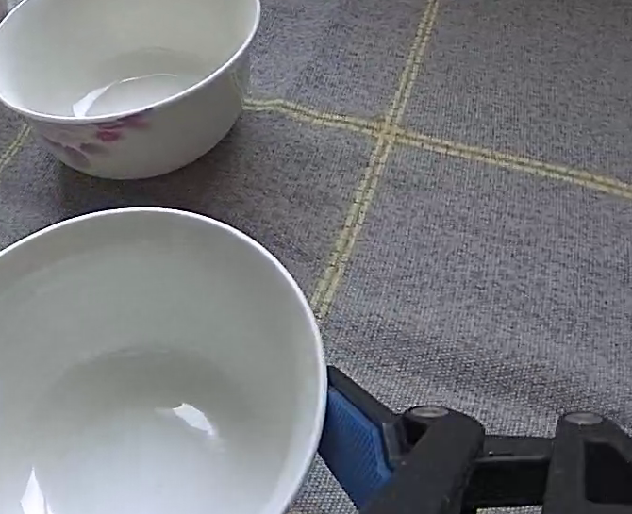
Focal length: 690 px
[request] How much farther from the viewer is the point at (x=563, y=243) than the point at (x=573, y=388)? Answer in a sentence.
[reply] From the camera, the point at (x=563, y=243) is more distant than the point at (x=573, y=388) by 3 centimetres.
[request] what is distance between the point at (x=61, y=257) and the point at (x=159, y=457)
Answer in a sentence.
[reply] The segment joining the point at (x=61, y=257) and the point at (x=159, y=457) has a length of 5 centimetres.
[request] What distance is the point at (x=524, y=0) from the camera at? Answer in a sentence.
[reply] Along the camera's viewing axis, the point at (x=524, y=0) is 33 centimetres out.
[request] Is the point at (x=159, y=457) nearer the camera than the point at (x=122, y=37), or is it the reverse? Answer in a sentence.
[reply] Weighing the point at (x=159, y=457) against the point at (x=122, y=37) for camera distance, the nearer is the point at (x=159, y=457).
[request] how far away is the point at (x=61, y=257) from the camera in this shot
Answer in a sentence.
[reply] From the viewpoint of this photo, the point at (x=61, y=257) is 16 centimetres away.
